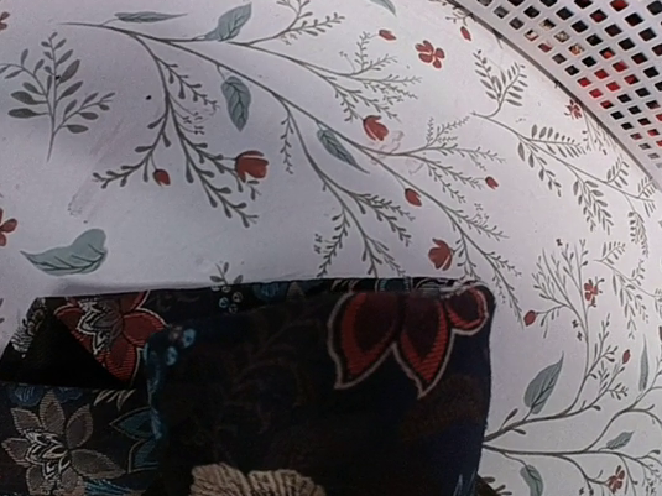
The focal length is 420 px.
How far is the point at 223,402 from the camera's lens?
0.06m

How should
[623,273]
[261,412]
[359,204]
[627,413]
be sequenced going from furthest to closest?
1. [623,273]
2. [627,413]
3. [359,204]
4. [261,412]

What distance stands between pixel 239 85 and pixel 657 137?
234mm

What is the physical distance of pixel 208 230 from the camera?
13.0cm

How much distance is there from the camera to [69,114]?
12.2 cm

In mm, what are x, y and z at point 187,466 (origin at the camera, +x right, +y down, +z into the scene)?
(-23, 36, 60)

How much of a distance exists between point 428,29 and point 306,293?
0.492 feet

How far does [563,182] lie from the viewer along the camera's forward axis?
7.80 inches

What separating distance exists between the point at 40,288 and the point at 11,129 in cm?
5.9

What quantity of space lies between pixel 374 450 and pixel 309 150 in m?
0.11

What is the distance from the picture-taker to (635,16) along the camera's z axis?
13.6cm

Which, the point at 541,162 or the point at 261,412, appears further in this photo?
the point at 541,162

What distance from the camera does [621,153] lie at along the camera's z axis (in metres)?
0.23

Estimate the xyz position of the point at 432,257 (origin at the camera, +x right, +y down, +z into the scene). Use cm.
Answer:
(3.8, 0.4, 15.6)

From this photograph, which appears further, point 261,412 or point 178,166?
point 178,166

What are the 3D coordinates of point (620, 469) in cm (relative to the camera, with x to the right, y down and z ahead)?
(16.0, 11.8, 17.1)

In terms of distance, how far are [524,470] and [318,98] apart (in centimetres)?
17.5

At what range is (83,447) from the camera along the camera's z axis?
8.6 centimetres

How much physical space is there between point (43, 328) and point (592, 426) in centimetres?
23.1

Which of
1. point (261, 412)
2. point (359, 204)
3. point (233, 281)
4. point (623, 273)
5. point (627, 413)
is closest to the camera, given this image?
point (261, 412)

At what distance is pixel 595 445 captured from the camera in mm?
167

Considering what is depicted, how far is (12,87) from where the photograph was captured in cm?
11.6

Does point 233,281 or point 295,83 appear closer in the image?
point 233,281
